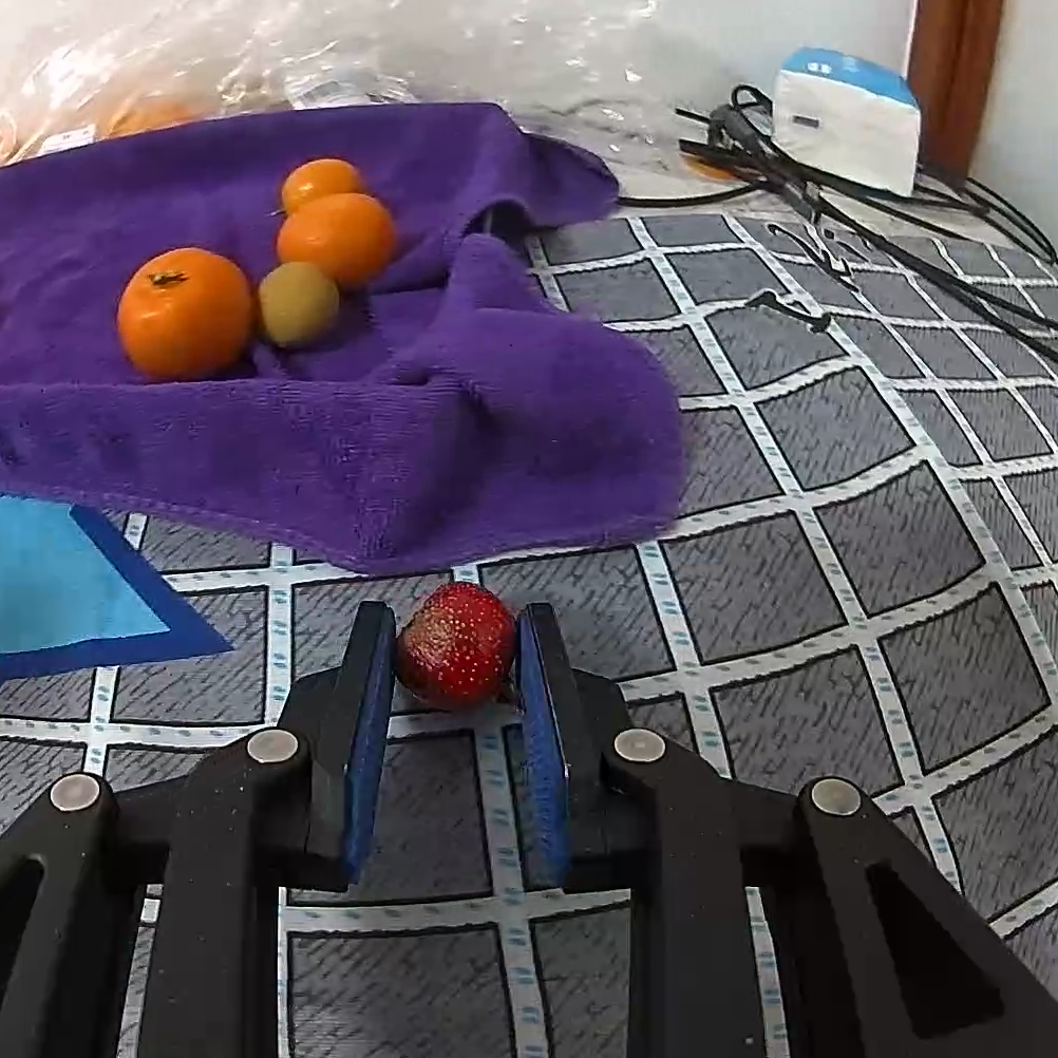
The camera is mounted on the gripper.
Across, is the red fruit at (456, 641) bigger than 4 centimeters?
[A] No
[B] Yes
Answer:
[A] No
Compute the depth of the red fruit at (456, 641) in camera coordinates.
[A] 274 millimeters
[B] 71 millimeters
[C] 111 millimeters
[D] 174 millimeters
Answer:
[C] 111 millimeters
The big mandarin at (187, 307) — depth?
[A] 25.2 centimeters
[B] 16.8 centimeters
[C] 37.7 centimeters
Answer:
[B] 16.8 centimeters
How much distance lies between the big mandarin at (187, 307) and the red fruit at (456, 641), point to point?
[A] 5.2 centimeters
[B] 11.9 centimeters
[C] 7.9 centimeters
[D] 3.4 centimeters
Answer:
[B] 11.9 centimeters
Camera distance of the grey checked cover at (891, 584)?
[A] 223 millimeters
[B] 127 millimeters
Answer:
[B] 127 millimeters
